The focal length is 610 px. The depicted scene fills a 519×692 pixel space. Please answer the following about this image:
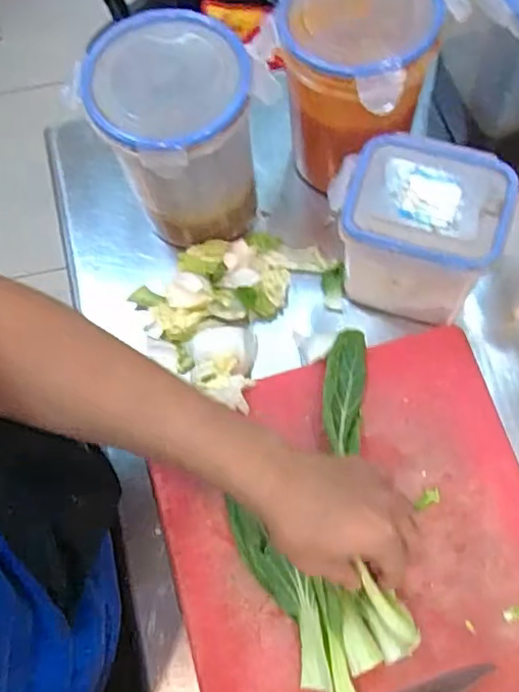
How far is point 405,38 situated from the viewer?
18.41 inches

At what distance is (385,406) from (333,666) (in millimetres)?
212

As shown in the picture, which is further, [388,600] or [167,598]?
[167,598]

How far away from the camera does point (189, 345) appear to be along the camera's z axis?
0.569 m

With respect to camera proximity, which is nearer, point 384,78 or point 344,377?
point 384,78

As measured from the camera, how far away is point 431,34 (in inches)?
18.59

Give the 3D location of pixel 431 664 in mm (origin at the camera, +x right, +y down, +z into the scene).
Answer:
(134, 247, 438)

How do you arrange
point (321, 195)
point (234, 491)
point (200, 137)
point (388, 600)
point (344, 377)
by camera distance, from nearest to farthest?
point (234, 491) → point (388, 600) → point (200, 137) → point (344, 377) → point (321, 195)

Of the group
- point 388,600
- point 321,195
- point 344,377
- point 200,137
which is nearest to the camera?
point 388,600

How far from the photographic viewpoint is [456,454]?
0.499 meters

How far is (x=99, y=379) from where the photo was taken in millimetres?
372

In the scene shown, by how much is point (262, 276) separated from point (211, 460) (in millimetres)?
246

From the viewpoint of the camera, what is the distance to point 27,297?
0.373 meters

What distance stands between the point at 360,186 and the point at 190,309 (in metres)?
0.190

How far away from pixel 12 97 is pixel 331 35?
1.508 meters

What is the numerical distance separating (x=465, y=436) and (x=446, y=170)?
0.216m

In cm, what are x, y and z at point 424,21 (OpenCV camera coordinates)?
(12.7, -24.2, 47.2)

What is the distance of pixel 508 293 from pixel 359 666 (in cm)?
36.7

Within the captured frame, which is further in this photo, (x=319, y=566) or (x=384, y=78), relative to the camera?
(x=384, y=78)

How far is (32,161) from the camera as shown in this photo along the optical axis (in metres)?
1.857

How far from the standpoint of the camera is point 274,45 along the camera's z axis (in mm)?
497

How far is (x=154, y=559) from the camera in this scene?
1.651 ft

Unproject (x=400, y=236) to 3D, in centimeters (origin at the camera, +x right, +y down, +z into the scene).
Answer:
(11.0, -8.2, 46.7)
